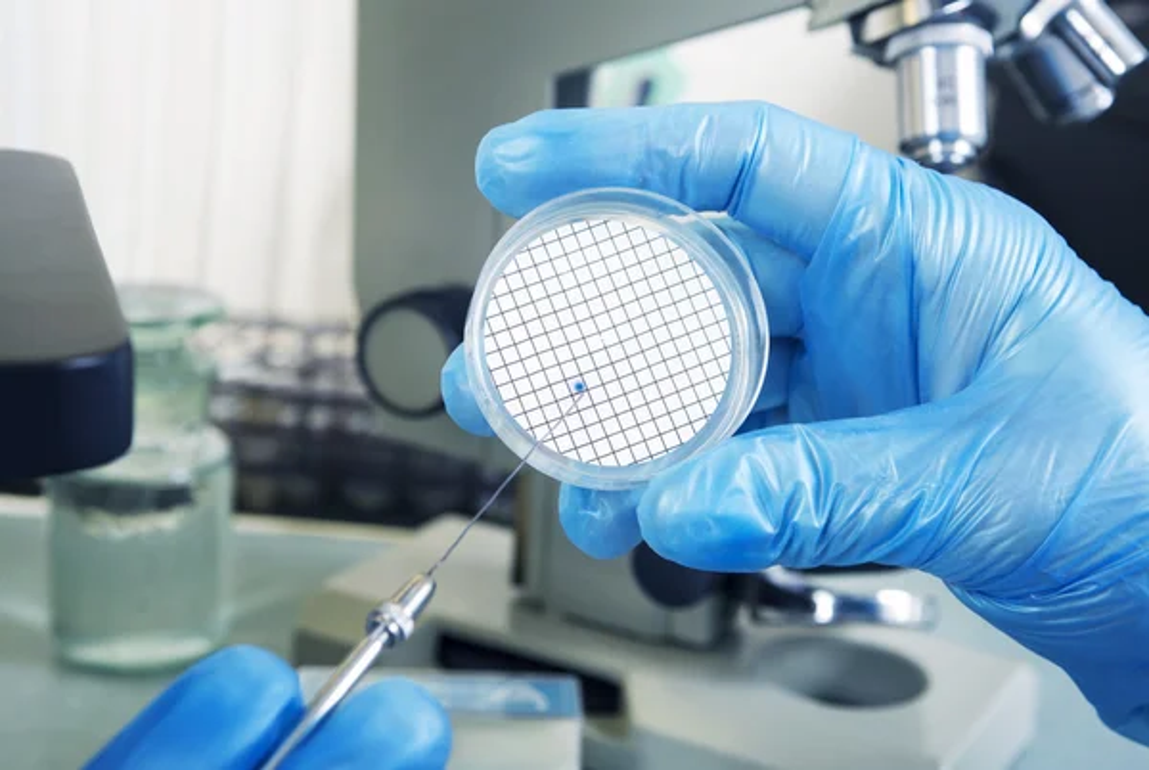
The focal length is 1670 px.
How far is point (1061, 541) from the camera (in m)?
0.285
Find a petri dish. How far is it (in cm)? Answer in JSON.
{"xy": [615, 338], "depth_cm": 29.6}
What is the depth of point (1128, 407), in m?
0.288
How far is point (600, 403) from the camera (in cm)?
29.8
